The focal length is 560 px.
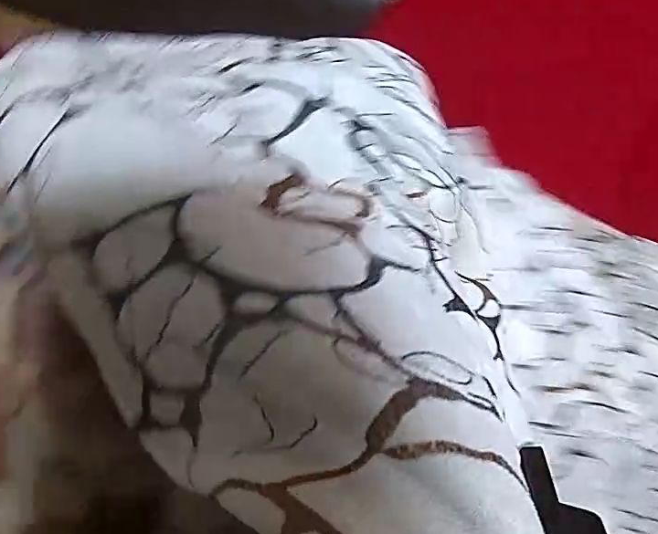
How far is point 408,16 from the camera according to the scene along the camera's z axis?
34.3cm

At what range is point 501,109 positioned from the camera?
1.143 feet

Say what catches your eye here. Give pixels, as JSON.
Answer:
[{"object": "white garment", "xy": [293, 276]}]

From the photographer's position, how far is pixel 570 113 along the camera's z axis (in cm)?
34.7

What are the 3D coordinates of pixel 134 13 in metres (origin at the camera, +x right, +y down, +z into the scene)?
(-0.143, -0.176, 0.349)

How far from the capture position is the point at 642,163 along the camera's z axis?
1.187ft

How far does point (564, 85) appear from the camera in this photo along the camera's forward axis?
0.34 m

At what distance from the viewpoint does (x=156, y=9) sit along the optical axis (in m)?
0.35

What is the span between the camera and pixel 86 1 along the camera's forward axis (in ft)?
1.13

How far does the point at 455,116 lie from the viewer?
35.5 cm
